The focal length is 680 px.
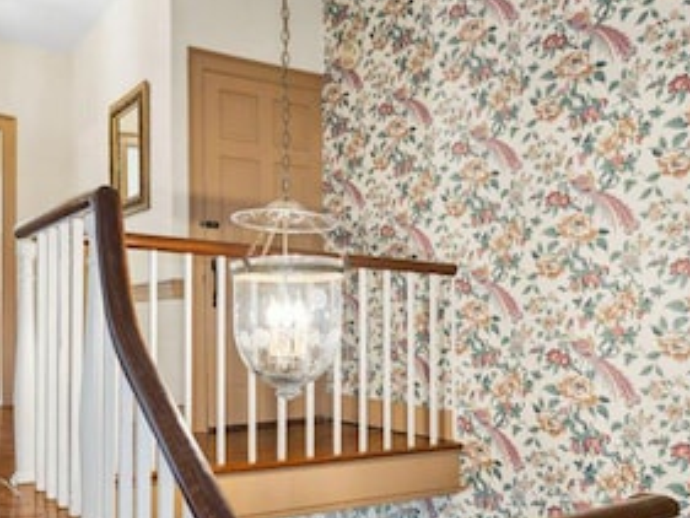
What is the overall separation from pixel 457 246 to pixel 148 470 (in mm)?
2117

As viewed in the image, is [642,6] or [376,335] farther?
[376,335]

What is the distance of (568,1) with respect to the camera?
287 centimetres

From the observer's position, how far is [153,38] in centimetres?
380

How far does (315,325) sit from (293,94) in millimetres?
2357

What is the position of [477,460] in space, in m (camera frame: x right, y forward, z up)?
(0.60, 3.08, -0.93)

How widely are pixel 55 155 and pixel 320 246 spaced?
2249mm

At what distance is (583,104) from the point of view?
2771 millimetres

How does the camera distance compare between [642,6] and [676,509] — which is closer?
[676,509]

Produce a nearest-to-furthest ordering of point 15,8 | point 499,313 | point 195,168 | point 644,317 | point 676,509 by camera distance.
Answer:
point 676,509, point 644,317, point 499,313, point 195,168, point 15,8

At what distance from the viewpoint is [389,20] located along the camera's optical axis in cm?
380

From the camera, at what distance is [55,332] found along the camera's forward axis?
75.3 inches

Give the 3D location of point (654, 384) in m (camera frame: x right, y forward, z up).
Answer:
(1.09, 2.45, -0.45)

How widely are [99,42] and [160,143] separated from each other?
1.30 meters

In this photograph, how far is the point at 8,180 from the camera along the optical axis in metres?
4.72

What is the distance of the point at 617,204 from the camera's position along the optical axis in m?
2.61

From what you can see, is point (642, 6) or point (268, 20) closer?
point (642, 6)

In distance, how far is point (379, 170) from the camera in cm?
378

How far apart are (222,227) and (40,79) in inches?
87.9

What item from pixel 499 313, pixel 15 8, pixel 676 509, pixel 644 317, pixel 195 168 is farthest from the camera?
pixel 15 8

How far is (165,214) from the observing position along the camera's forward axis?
3.60 meters

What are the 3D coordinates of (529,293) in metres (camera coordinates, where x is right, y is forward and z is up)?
(0.77, 2.92, -0.15)

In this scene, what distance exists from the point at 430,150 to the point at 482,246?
604 mm
